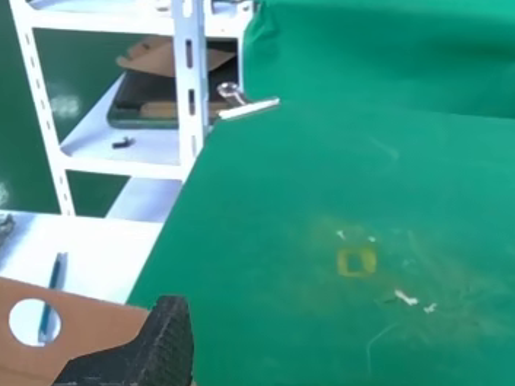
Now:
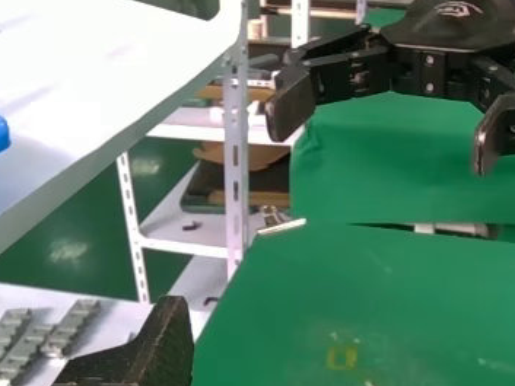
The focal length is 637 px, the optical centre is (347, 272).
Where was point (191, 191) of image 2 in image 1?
[120, 104]
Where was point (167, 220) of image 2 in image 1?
[92, 137]
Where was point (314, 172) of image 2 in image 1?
[271, 62]
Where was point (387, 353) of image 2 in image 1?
[416, 253]
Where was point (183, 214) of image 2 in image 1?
[111, 130]
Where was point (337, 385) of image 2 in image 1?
[359, 297]
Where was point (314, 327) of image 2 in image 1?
[313, 224]
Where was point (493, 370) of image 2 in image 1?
out of view
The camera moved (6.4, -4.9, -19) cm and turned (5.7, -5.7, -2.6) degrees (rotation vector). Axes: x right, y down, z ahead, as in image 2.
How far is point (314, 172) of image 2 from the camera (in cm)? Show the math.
Match in image 1: (271, 62)
Lens distortion: small
Without the rotation = (271, 62) rotated by (-5.7, 5.7, 2.6) degrees = (344, 130)
Disparity in y = 130 - 172 = -42 px
Pixels from centre = 130 - 272 = -142 px
Depth = (focal length · move down - pixels from centre · move ahead) / disparity = (637 · (-4.9) - (-142) · (-19)) / (-42) = (-3121.3 - 2698) / (-42) = -5819.3 / (-42) = 138.6 cm
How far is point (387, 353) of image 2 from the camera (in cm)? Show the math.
Match in image 1: (416, 253)
Lens distortion: small
Without the rotation = (416, 253) rotated by (-5.7, 5.7, 2.6) degrees = (481, 321)
Disparity in x = 481 - 387 = 94 px
Pixels from centre = 481 - 347 = 134 px
Depth = (focal length · move right - pixels from centre · move ahead) / disparity = (637 · 6.4 - 134 · (-19)) / 94 = (4076.8 - (-2546)) / 94 = 6622.8 / 94 = 70.5 cm
